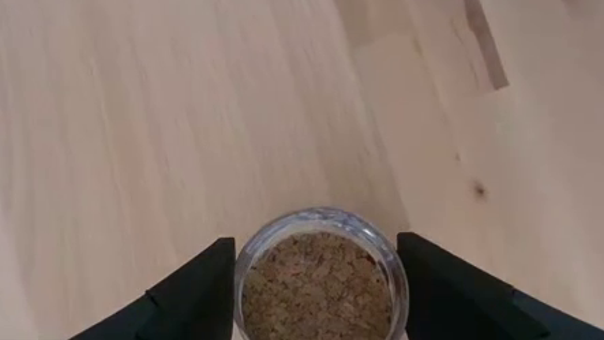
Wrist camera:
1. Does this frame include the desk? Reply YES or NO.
YES.
